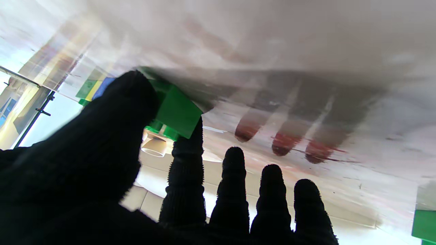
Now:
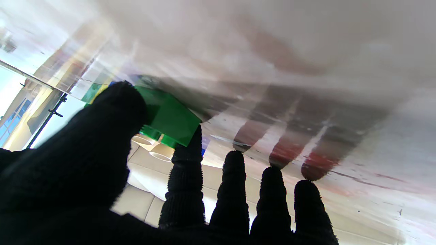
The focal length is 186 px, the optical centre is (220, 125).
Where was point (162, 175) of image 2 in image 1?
[156, 170]
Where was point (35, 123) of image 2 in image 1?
[22, 122]
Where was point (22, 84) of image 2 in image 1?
[6, 83]
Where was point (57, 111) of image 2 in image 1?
[44, 109]
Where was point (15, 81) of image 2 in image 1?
out of view
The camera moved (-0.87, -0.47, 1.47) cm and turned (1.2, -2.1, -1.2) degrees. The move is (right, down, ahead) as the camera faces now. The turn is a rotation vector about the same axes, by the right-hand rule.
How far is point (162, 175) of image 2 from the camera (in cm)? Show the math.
Same point in image 1: (156, 170)
Lens distortion: small
Without the rotation = (156, 170) rotated by (-1.2, 2.1, 1.2) degrees = (162, 172)
Shift in y = 172 - 175 = -3 px, too small to triangulate
Depth: about 56.6 cm
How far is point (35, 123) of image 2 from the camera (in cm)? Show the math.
Same point in image 1: (22, 122)
Lens distortion: small
Without the rotation = (22, 122) rotated by (-1.2, 2.1, 1.2) degrees = (36, 122)
Shift in x = 36 - 35 = 1 px, too small to triangulate
Depth: about 166.3 cm
